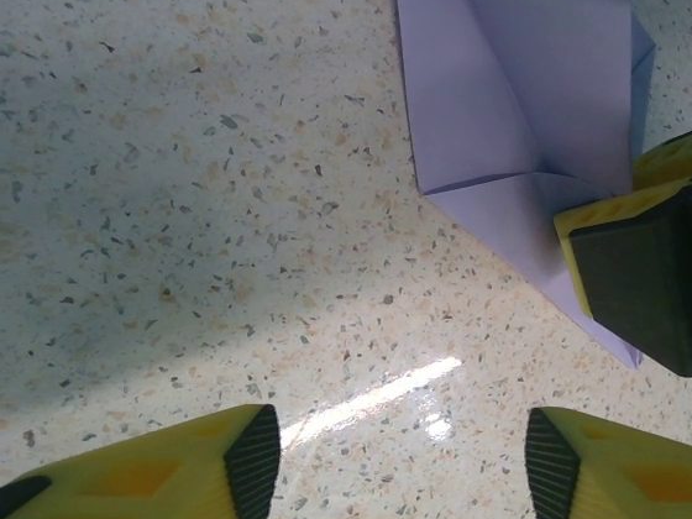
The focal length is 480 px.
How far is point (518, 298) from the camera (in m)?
0.187
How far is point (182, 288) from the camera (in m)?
0.135
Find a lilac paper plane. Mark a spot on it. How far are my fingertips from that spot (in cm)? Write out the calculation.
Where the fingertips would meet: pixel (401, 429), depth ≈ 9.3 cm
Lilac paper plane: pixel (519, 68), depth ≈ 17.7 cm
Ahead = object depth - fingertip depth = 17.7 - 9.3 = 8.4 cm
Right of the fingertips ≈ 4.5 cm
Down from the fingertips ≈ -10.2 cm
Total distance = √(ahead² + right² + down²) = √(8.4² + 4.5² + (-10.2)²) = 14.0 cm
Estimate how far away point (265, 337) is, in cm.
14.6
